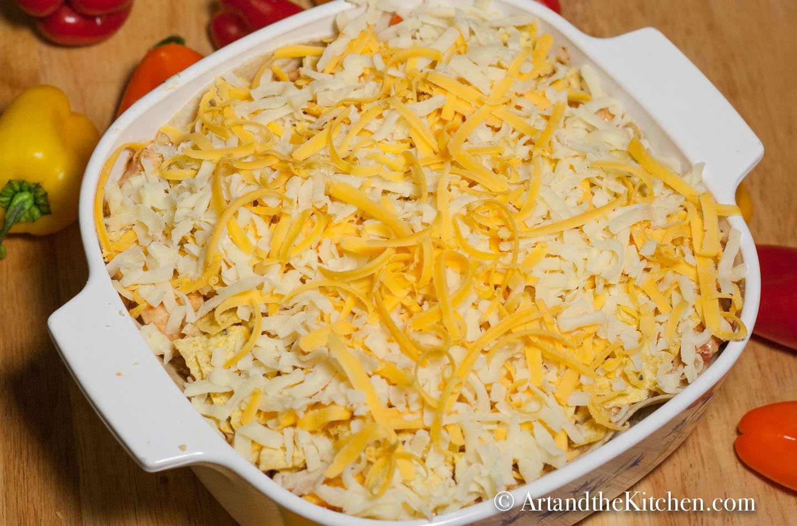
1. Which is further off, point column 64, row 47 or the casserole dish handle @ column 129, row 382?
point column 64, row 47
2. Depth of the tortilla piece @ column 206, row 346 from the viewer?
roughly 53.0 cm
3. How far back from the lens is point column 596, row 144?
roughly 58.4 cm
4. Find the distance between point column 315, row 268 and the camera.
roughly 53.6 cm
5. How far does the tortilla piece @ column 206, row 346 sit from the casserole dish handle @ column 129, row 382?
roughly 3.9 cm
